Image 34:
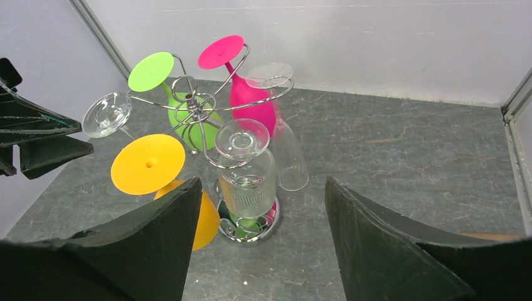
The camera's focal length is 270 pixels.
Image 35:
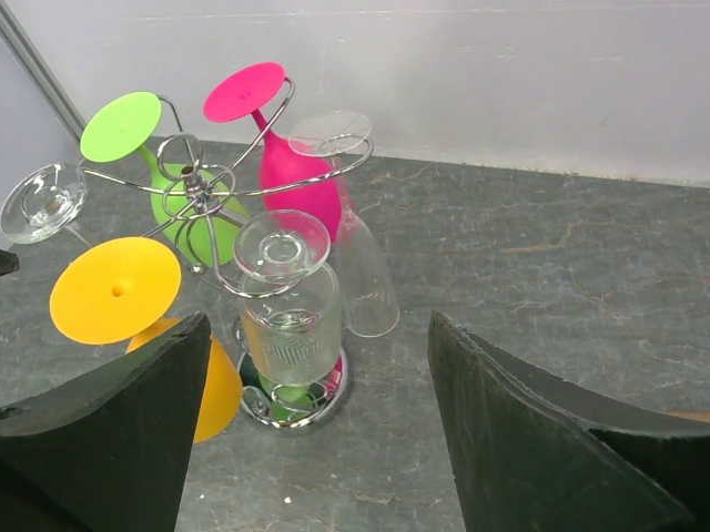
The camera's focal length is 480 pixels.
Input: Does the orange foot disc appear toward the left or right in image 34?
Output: left
